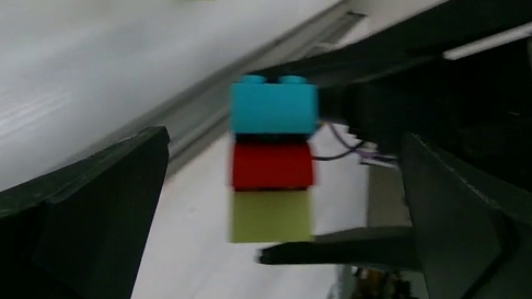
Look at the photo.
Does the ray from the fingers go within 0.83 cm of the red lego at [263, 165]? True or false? false
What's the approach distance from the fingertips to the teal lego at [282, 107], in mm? 15 mm
